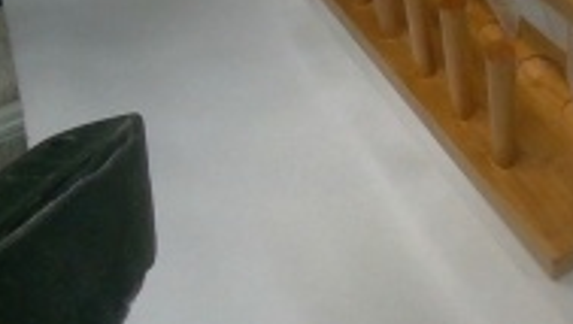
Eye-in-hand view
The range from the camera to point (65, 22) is 0.40 meters.
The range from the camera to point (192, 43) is 0.36 meters.
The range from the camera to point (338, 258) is 0.25 meters.
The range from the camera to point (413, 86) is 0.28 meters.
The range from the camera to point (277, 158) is 0.29 meters.
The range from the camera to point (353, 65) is 0.32 meters.
